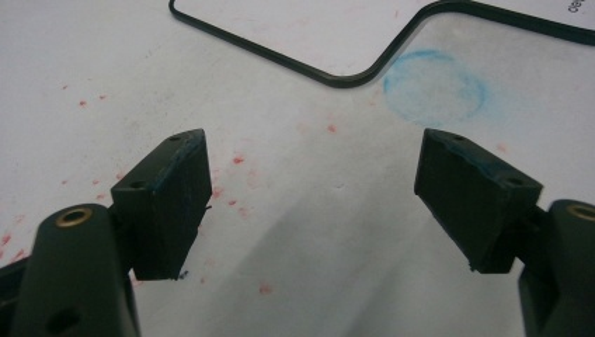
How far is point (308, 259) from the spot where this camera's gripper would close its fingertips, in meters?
0.039

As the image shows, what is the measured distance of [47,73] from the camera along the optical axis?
19.6 centimetres

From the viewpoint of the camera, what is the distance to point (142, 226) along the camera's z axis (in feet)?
0.243

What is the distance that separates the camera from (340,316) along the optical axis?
0.337 feet

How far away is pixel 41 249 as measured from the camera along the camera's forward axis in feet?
0.203

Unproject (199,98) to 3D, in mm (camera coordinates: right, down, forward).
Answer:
(-53, -38, 164)

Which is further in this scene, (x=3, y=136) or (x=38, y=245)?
(x=3, y=136)

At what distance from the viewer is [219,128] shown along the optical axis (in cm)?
15.1

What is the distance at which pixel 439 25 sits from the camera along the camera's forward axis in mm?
164

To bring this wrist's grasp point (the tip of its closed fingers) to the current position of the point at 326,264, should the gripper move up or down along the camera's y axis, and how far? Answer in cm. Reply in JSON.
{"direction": "down", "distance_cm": 4.0}

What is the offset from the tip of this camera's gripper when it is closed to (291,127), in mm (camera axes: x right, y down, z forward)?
(-8, -15, 37)

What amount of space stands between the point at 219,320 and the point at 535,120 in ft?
0.492

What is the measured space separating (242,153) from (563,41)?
164mm

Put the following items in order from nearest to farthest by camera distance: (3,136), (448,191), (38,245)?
(38,245) → (448,191) → (3,136)

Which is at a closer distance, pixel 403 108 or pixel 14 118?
pixel 403 108

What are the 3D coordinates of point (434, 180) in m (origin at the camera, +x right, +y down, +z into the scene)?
(0.043, 0.004, 0.096)

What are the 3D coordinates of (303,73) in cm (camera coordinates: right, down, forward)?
(0.3, -5.0, 15.9)

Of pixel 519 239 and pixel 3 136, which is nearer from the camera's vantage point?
pixel 519 239

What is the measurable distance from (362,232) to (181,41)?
162 mm

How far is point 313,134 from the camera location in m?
0.141

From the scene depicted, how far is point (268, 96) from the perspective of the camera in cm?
15.7

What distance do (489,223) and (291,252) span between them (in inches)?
2.64

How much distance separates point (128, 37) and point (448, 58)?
19.9 centimetres

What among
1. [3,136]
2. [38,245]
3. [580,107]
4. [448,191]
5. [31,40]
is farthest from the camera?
[31,40]

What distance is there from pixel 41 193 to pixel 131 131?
5.1 centimetres

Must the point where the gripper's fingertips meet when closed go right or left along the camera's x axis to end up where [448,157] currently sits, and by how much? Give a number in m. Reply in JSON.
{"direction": "right", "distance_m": 0.040}

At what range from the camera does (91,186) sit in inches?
5.72
